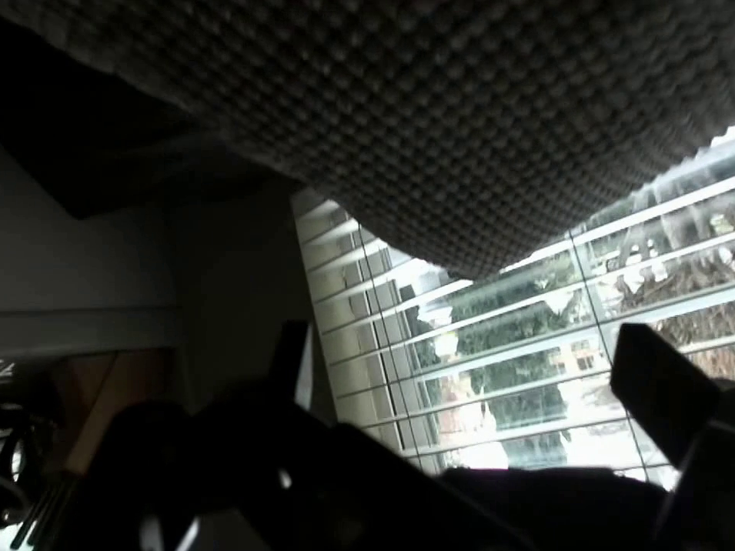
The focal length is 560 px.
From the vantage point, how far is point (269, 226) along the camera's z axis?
79.4 cm

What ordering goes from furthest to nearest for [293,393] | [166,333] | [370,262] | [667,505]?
1. [166,333]
2. [370,262]
3. [293,393]
4. [667,505]

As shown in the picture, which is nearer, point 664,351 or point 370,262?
point 664,351

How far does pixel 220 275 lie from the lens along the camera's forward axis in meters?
0.85

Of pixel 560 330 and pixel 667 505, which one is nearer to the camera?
pixel 667 505

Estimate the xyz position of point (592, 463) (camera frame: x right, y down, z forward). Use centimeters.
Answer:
(22.4, 18.8, 57.0)

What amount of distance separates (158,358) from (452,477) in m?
0.91

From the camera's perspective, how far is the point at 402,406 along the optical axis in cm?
68.8

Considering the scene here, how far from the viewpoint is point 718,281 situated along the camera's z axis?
20.18 inches

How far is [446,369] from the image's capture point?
66.6cm

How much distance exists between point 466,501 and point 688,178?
21.42 inches

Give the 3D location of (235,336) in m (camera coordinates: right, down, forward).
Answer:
(-0.195, 0.090, 0.826)

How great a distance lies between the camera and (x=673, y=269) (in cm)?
53.4

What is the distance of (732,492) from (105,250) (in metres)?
0.93

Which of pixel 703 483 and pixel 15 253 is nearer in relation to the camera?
pixel 703 483

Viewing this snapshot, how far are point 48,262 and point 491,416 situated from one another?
2.165 feet

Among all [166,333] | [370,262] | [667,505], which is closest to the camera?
[667,505]

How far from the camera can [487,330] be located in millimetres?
641

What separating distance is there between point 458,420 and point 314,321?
0.714 feet

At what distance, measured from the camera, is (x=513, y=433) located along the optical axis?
620 millimetres

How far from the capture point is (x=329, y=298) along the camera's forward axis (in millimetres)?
728

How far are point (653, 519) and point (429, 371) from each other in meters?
0.60

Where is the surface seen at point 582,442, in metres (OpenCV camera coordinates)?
(0.218, 0.170, 0.579)
